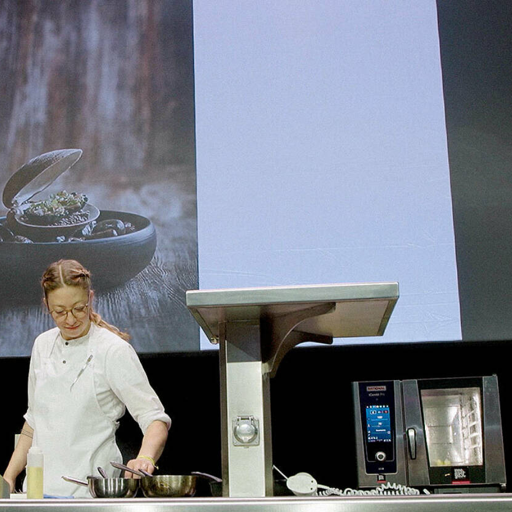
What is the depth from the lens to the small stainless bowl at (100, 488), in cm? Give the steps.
Opposite edges: (62, 479), (138, 483)
Real size across the line of sight: about 12.8 cm
Apparent size = sqrt((138 - 62)^2 + (483 - 479)^2) = 76 px
Focal length: about 900 px
Distance = focal length * real size / apparent size = 900 * 12.8 / 76 = 151.6 cm
